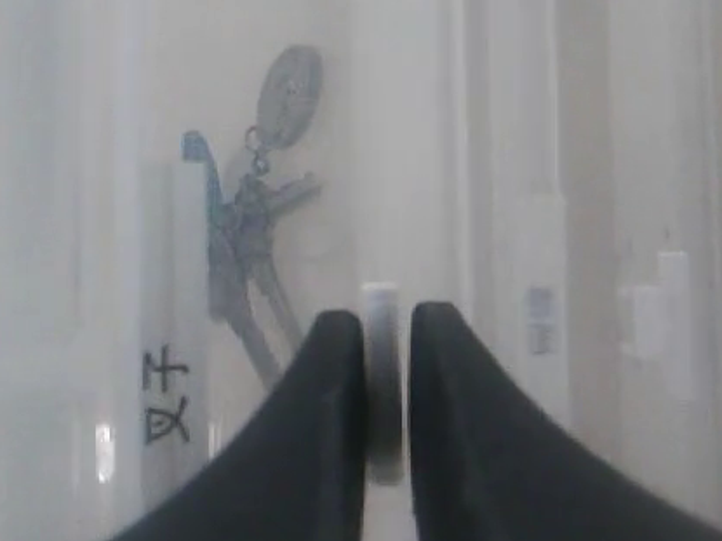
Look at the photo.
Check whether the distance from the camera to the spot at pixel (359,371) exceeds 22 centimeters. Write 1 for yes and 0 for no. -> 0
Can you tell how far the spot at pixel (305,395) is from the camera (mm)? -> 94 millimeters
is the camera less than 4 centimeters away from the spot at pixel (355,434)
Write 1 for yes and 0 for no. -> 0
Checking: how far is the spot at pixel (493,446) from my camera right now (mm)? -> 79 millimeters
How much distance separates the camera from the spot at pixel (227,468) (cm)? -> 7.9 centimeters
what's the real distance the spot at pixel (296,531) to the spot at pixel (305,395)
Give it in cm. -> 2.7 centimeters
